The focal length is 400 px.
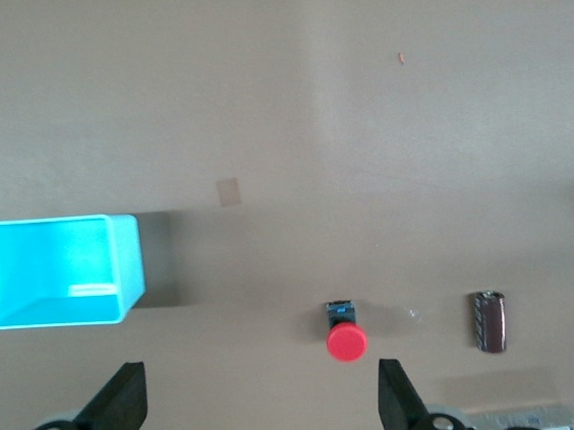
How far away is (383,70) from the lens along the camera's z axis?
0.42 meters

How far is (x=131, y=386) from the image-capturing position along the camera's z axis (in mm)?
137

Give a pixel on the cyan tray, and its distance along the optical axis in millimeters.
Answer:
[128,262], 413 millimeters

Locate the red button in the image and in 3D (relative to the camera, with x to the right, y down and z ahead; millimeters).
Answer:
[346,342], at (57, 121, 374)

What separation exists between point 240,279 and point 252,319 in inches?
1.97

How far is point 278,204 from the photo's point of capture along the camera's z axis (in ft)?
1.44

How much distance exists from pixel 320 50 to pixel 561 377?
0.46 meters

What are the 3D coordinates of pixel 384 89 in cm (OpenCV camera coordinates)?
(10.3, -13.3, 41.8)

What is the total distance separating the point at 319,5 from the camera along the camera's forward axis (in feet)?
1.35

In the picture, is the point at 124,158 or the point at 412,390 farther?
the point at 124,158

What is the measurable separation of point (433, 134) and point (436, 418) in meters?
0.36

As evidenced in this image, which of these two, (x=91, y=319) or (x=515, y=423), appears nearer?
(x=91, y=319)

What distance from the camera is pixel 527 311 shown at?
43.7 cm

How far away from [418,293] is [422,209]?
0.09 m

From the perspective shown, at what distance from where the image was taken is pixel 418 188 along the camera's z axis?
1.403 feet

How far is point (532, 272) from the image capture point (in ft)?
1.42

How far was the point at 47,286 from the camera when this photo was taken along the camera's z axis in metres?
0.46

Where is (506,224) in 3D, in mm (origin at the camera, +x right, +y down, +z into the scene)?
(240, 10, 427)

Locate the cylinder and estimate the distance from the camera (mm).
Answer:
(490, 321), 424 mm

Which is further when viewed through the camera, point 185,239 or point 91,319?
point 185,239
